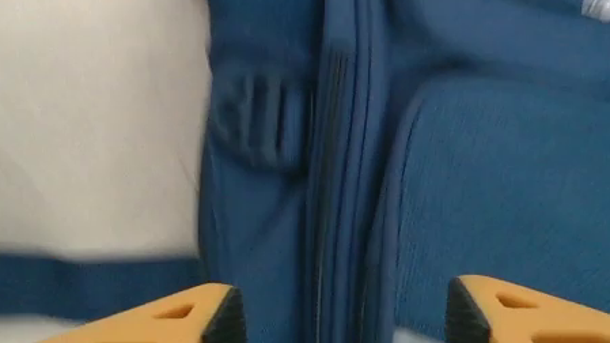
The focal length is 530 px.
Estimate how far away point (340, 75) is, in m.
0.184
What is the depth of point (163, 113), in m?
0.220
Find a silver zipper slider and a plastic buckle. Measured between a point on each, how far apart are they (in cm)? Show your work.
Silver zipper slider: pixel (605, 3), depth ≈ 22.5 cm
Plastic buckle: pixel (261, 108), depth ≈ 17.8 cm
Offset across the image ≈ 14.7 cm
Depth offset = 22.5 − 17.8 = 4.7 cm
Total distance = √(offset across the image² + depth offset²) = √(14.7² + 4.7²) = 15.4 cm
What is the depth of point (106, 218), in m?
0.200
